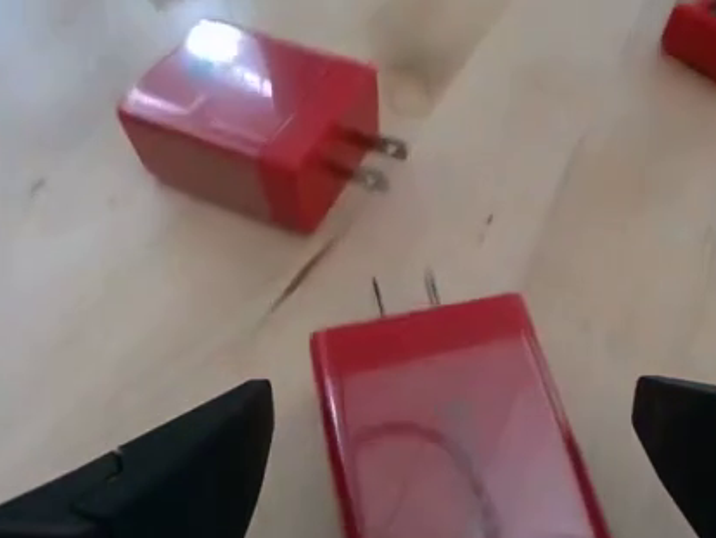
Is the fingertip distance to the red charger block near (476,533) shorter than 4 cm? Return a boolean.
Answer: True
